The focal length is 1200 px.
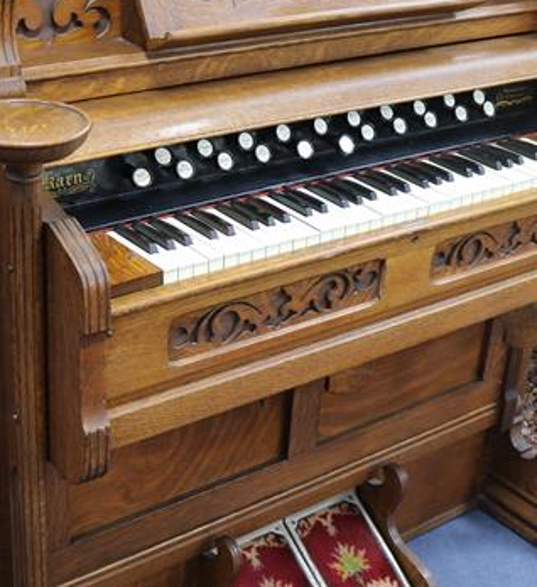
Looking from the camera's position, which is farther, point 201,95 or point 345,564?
point 345,564

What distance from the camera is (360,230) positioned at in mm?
1950

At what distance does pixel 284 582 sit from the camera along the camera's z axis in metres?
2.37

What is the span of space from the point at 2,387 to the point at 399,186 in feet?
2.52

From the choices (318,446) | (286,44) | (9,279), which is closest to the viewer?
(9,279)

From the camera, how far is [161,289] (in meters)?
1.71

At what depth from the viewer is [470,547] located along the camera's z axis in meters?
2.76

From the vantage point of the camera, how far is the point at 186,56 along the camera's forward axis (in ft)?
6.23

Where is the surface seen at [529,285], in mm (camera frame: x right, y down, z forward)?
(491, -14, 2291)

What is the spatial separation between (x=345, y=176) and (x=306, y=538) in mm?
796

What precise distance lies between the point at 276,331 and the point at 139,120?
0.39 m

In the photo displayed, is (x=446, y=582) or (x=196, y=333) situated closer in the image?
(x=196, y=333)

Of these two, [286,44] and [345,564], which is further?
[345,564]

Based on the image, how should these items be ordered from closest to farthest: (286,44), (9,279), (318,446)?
1. (9,279)
2. (286,44)
3. (318,446)

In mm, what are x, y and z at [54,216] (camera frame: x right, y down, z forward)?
(-289, -104, 1624)

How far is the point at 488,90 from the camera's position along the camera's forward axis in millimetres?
2374

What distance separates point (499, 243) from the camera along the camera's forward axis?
2196 millimetres

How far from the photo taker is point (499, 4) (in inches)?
94.2

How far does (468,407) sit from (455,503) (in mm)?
281

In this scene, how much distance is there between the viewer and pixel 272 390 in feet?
6.27

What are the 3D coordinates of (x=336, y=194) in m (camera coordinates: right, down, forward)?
(0.11, -0.16, 2.02)

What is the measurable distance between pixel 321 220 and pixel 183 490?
1.98 ft

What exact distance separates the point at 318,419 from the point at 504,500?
69 centimetres
